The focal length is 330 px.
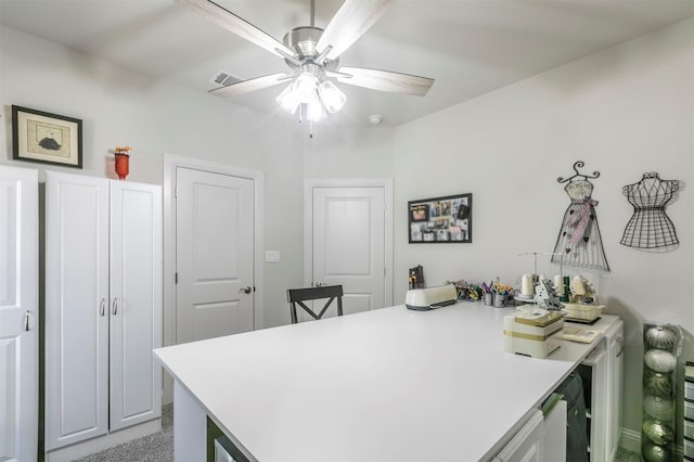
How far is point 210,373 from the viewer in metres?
1.07

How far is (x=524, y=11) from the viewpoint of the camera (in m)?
1.78

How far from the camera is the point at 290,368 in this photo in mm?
1111

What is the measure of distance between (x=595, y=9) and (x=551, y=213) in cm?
125

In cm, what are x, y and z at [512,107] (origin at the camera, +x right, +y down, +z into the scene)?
(133, -99, 263)

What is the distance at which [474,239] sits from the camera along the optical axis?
9.37 feet

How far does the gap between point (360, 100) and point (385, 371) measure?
2454 mm

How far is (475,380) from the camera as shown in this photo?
102cm

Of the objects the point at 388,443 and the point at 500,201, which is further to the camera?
the point at 500,201

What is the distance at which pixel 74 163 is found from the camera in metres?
2.12

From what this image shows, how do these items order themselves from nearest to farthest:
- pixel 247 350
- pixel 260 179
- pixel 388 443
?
1. pixel 388 443
2. pixel 247 350
3. pixel 260 179

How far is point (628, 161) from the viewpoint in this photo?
2.06 meters

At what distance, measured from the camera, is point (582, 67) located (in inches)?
88.7

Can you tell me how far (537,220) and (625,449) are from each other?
1531 millimetres

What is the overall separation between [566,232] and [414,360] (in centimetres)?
178

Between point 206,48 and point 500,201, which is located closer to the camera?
point 206,48

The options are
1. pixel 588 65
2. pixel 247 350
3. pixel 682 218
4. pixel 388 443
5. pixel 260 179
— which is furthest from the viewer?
pixel 260 179

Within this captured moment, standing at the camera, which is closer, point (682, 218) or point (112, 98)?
point (682, 218)

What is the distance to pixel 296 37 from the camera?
65.6 inches

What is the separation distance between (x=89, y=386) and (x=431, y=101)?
325 cm

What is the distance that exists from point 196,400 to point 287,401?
0.27 metres

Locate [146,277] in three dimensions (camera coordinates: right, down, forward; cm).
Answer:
(-134, 31, 220)

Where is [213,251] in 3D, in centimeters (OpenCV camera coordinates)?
(-118, 18, 288)
